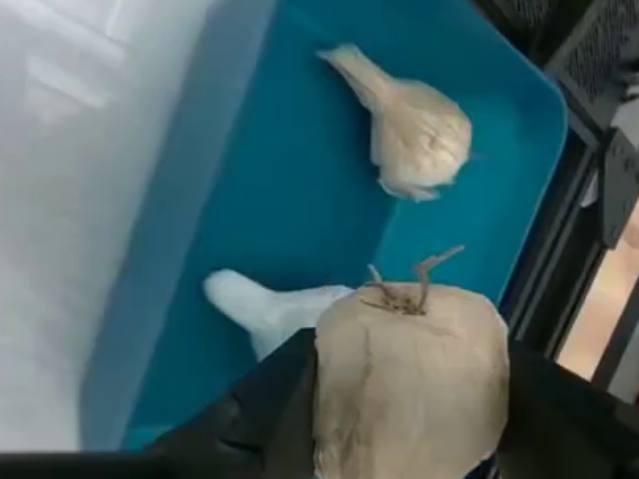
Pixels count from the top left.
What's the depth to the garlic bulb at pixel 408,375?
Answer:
Roughly 0.081 metres.
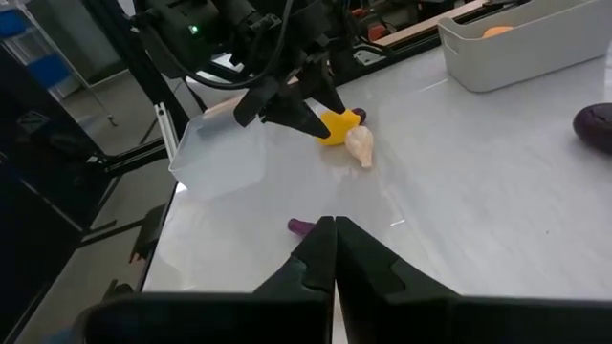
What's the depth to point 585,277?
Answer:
Roughly 0.219 metres.
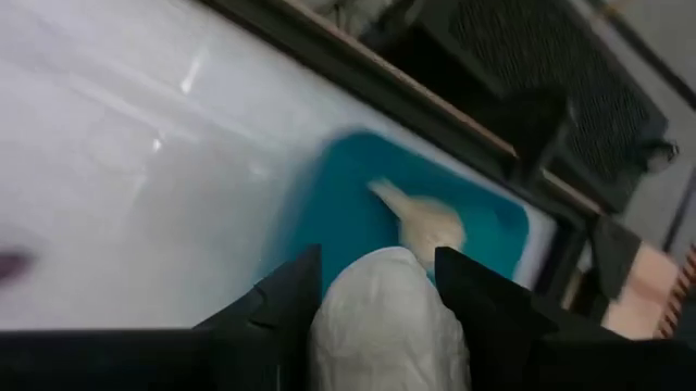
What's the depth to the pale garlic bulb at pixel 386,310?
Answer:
Roughly 0.081 metres.
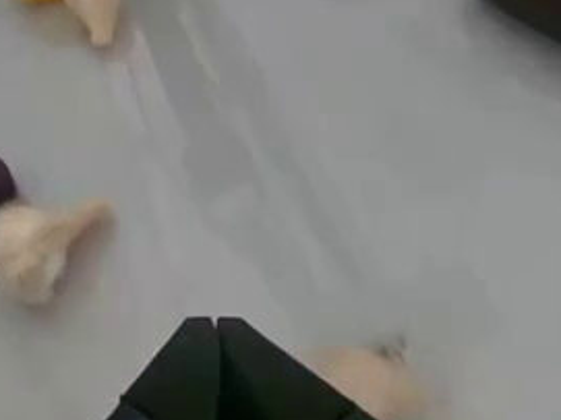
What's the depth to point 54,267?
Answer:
Roughly 0.285 metres.
